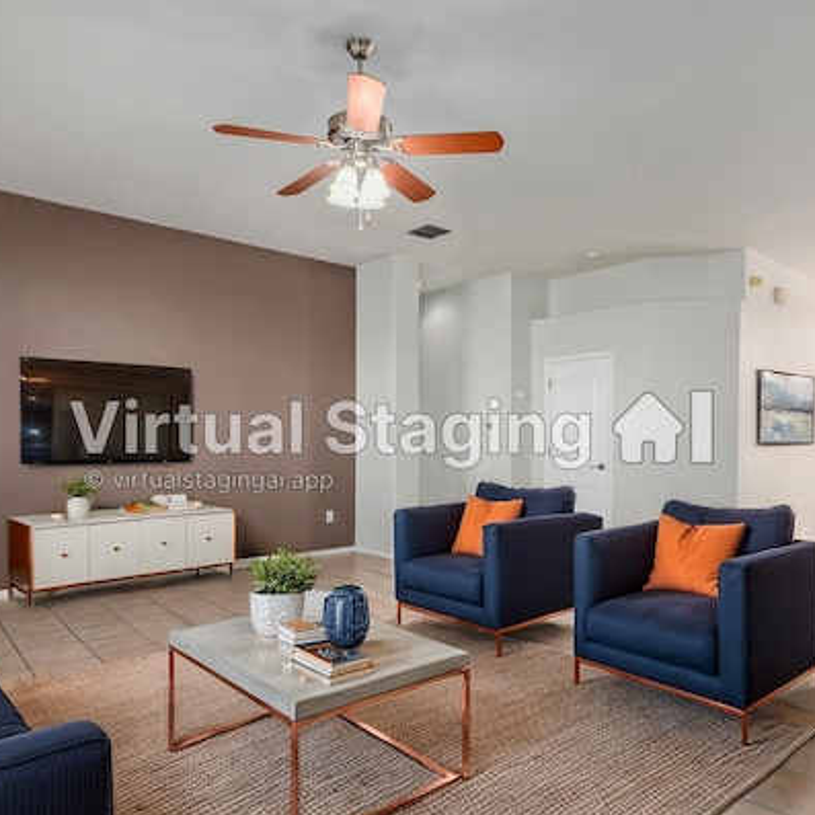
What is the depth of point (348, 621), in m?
2.176
